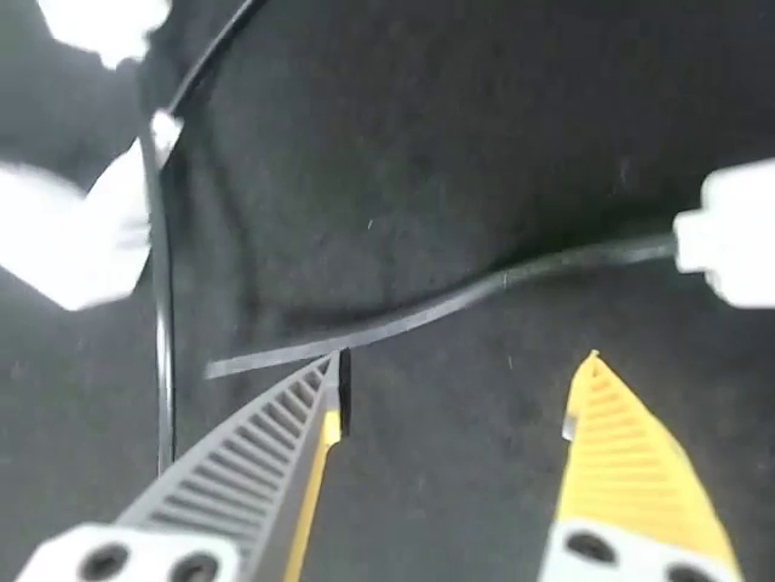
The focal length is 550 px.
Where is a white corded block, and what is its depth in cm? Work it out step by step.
Position in the image: (724, 237)
Opposite edges: (724, 170), (724, 298)
Size in pixels = 298 - 170 = 128 px
Real size: about 2.9 cm
Distance from the camera = focal length * real size / size in pixels = 550 * 2.9 / 128 = 12.5 cm
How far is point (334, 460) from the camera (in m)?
0.18
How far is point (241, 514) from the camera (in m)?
0.08
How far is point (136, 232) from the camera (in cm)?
16.8
